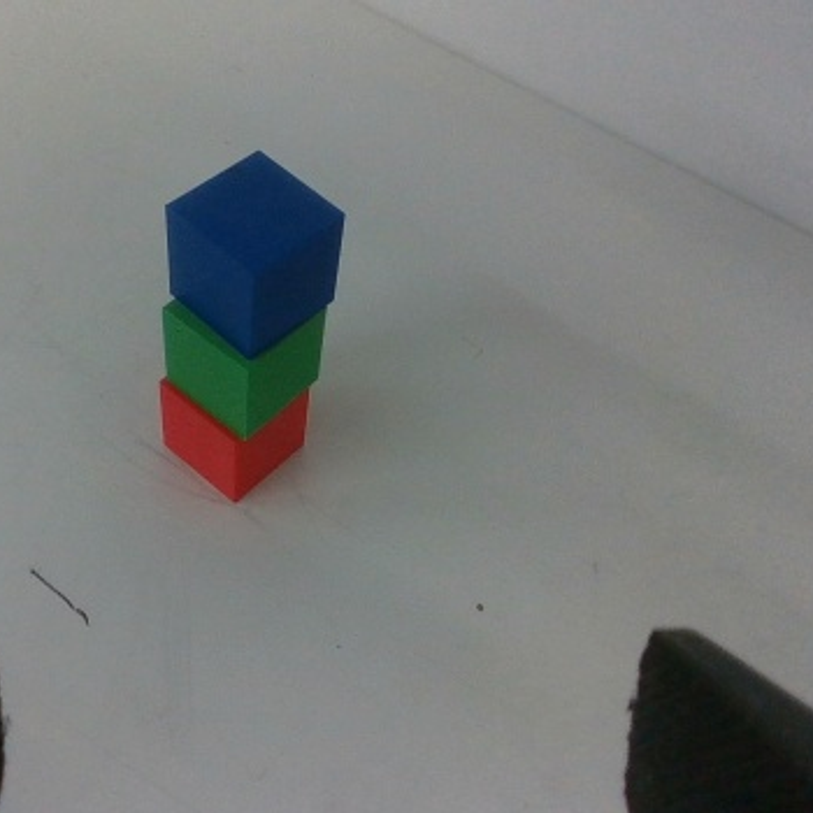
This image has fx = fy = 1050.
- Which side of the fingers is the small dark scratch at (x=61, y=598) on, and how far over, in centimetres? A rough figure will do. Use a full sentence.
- With respect to the gripper tips, the lateral displacement of the small dark scratch at (x=61, y=598) is 10 cm left.
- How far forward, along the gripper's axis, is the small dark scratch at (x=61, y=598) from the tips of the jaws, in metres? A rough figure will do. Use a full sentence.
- Only counting the approach direction, the small dark scratch at (x=61, y=598) is forward of the fingertip plane by 0.32 m.
